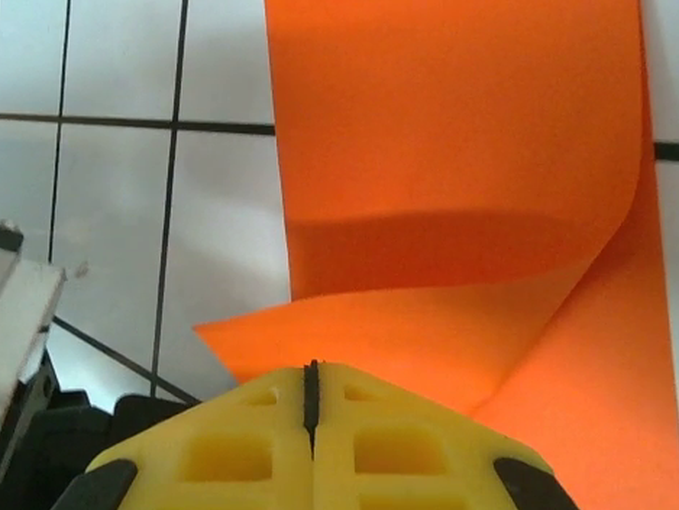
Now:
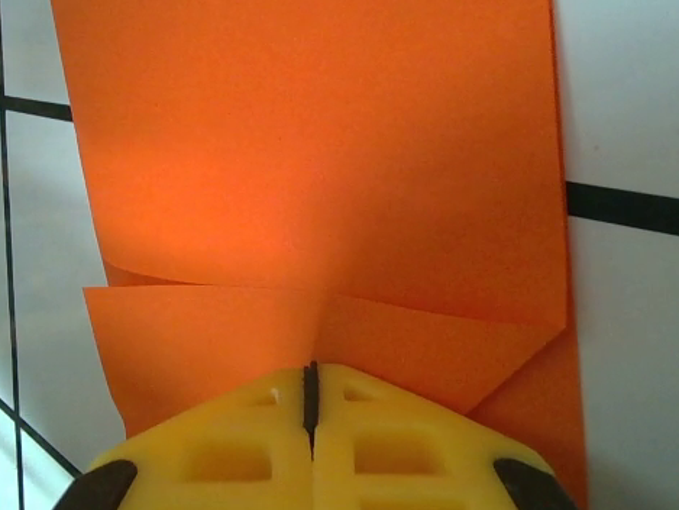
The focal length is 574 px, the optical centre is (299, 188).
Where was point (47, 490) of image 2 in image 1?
hidden
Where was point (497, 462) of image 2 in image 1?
on the gripper
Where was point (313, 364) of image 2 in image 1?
on the gripper
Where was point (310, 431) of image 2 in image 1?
on the gripper
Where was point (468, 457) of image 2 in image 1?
on the gripper
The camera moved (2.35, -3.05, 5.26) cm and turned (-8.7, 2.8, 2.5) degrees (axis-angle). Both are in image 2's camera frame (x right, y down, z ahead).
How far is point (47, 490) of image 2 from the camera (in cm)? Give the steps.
Match in image 1: hidden, so can't triangulate
Estimated depth ≈ 17.4 cm
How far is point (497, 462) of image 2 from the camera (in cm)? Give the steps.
Match in image 1: it moves with the camera, so can't triangulate
Estimated depth ≈ 6.2 cm
